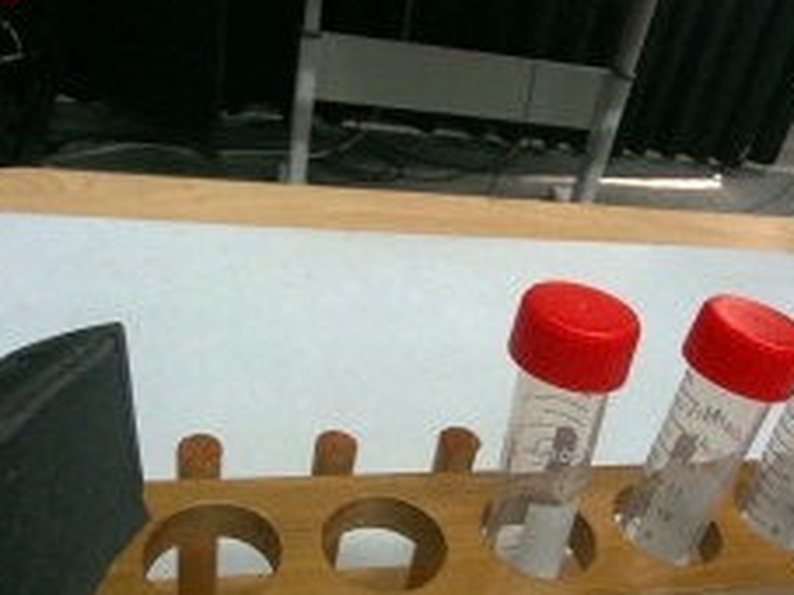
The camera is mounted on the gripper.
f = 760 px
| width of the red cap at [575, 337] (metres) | 0.019 |
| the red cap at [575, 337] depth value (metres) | 0.122 |
